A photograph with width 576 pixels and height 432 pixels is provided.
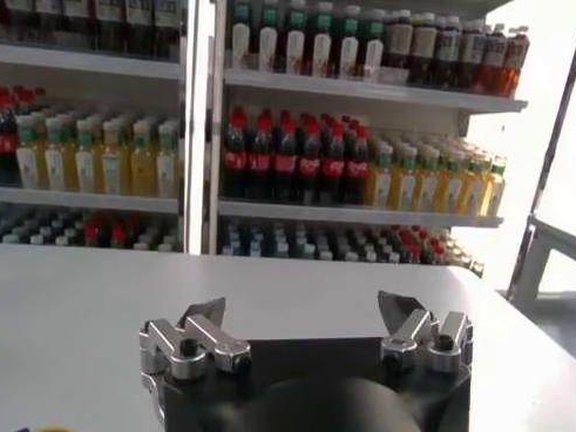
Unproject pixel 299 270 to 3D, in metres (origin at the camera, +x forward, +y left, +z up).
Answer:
(0.575, -0.018, -0.081)

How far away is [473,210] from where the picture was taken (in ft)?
3.94

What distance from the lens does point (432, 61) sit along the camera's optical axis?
3.641 feet

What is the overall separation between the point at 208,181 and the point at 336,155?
36.7cm

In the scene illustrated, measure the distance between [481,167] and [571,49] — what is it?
0.84m

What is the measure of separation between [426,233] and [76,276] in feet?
3.77

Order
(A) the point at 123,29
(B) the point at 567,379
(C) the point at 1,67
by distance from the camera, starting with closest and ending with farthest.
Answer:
(B) the point at 567,379, (A) the point at 123,29, (C) the point at 1,67

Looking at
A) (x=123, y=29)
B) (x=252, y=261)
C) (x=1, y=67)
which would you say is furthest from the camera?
(x=1, y=67)

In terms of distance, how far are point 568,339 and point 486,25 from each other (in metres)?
1.67

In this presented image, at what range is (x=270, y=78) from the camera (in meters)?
1.04

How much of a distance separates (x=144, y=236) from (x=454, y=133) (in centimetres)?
118.7

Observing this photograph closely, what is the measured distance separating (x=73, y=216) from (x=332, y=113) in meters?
0.96

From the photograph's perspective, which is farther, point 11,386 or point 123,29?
point 123,29

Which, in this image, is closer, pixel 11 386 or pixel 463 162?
pixel 11 386

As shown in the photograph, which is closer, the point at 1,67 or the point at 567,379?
the point at 567,379

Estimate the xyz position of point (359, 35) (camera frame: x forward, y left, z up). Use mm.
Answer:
(1071, -198, 496)

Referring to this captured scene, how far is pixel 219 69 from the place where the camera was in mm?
987

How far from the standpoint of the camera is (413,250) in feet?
3.99

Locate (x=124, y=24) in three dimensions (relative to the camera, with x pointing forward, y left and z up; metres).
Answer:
(1.016, 0.423, 0.497)

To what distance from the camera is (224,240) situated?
1290mm

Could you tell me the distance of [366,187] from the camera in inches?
46.19

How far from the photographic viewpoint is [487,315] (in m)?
0.50

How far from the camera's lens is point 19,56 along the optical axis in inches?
38.65
